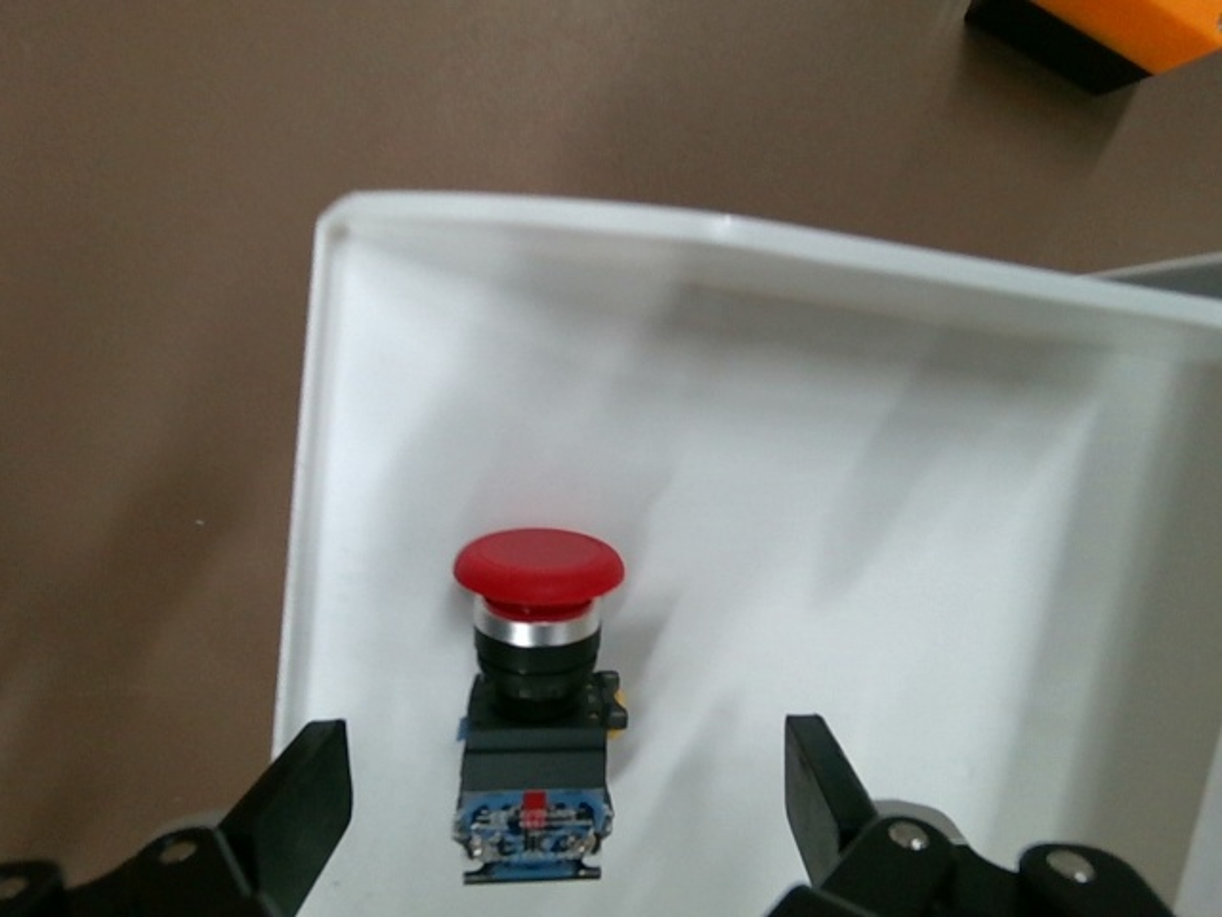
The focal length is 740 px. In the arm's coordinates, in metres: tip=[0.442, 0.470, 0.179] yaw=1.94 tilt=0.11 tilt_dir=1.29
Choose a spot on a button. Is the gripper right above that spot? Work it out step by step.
Button: at (541, 669)
Going straight down, the gripper lands at: (566, 730)
Gap right in the picture ~ -0.005 m
Gap up in the picture ~ 0.013 m
Picture right, in the arm's axes = (cos(yaw), sin(yaw)) = (cos(1.94), sin(1.94)) = (-0.361, 0.933)
Picture up, in the arm's axes = (-sin(yaw), cos(yaw)) = (-0.933, -0.361)
Move = gap right * picture right + gap up * picture up = -0.005 * (-0.361, 0.933) + 0.013 * (-0.933, -0.361) = (-0.010, -0.009) m
Target = tip + move = (0.442, 0.470) + (-0.010, -0.009) = (0.432, 0.461) m
Length of the move = sqrt((-0.010)**2 + (-0.009)**2) = 0.013 m
Lined up (within 0.02 m)? 0.013 < 0.02, so yes
